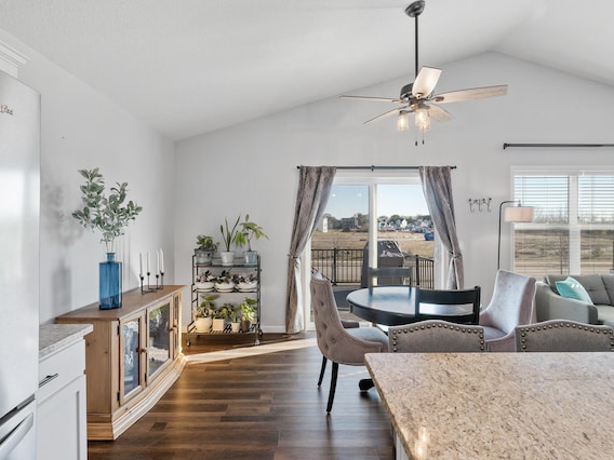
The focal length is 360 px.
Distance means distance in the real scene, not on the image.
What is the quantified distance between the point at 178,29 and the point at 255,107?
189 centimetres

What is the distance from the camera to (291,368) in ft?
11.4

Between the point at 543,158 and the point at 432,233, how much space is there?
5.64 ft

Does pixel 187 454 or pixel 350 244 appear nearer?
pixel 187 454

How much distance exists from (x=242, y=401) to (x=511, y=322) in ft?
7.55

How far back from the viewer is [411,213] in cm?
479

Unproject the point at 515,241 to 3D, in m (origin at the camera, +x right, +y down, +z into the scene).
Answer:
(2.74, 0.15, 4.73)

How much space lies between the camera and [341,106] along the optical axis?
4.68 meters

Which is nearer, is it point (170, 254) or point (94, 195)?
point (94, 195)

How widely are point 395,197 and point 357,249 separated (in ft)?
2.86

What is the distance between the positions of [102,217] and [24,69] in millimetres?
1022

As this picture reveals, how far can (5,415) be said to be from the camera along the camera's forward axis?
1.05m

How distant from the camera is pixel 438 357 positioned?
148cm

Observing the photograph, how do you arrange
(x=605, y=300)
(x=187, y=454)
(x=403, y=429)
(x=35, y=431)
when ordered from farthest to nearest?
(x=605, y=300) → (x=187, y=454) → (x=35, y=431) → (x=403, y=429)

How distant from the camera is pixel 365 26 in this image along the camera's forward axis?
3106mm

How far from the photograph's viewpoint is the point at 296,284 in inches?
179

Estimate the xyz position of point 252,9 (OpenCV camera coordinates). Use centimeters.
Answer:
(-36, -147, 236)

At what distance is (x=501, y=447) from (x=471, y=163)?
4.41 meters

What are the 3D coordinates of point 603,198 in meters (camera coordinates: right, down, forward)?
(3.91, -0.42, 4.76)

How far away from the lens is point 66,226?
244 cm

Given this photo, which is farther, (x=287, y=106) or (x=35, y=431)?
(x=287, y=106)

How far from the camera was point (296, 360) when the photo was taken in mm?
3688

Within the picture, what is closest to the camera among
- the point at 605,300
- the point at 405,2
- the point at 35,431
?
the point at 35,431
